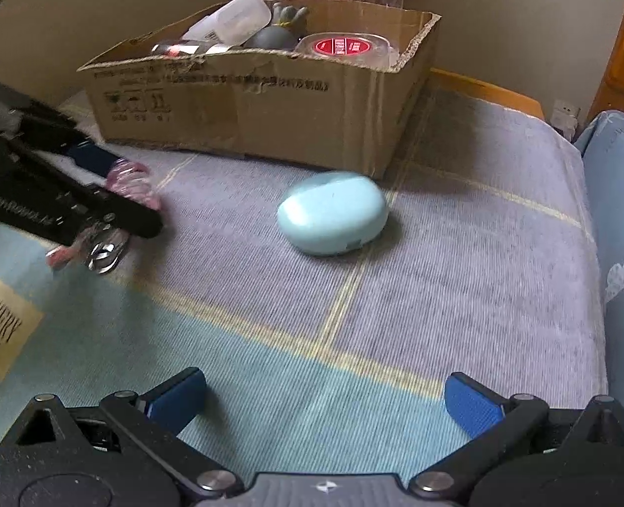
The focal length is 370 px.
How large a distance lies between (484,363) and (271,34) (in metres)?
0.31

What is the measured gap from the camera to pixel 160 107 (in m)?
0.24

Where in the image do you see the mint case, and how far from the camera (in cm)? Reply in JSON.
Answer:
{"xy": [333, 219], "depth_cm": 18.3}

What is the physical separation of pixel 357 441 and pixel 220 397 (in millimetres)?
60

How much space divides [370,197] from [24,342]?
211 mm

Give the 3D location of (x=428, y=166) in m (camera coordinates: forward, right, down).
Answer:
(0.248, 0.081, -0.063)

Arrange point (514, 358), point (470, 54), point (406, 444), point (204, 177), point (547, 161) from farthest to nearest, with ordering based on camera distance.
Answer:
point (470, 54), point (547, 161), point (204, 177), point (514, 358), point (406, 444)

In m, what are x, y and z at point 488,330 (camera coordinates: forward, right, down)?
(0.162, 0.086, 0.036)

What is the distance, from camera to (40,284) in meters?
0.18

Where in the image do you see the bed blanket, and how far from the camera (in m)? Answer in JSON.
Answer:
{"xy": [463, 285], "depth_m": 0.180}

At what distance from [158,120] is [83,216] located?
0.459 feet

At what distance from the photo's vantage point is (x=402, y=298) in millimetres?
176

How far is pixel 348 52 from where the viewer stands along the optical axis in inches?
9.71

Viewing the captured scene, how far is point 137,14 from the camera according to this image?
474mm

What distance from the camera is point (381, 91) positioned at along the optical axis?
7.14 inches

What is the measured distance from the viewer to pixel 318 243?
18.4 centimetres

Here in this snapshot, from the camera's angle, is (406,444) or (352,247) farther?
(352,247)

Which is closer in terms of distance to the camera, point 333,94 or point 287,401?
point 287,401

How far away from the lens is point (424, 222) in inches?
8.28
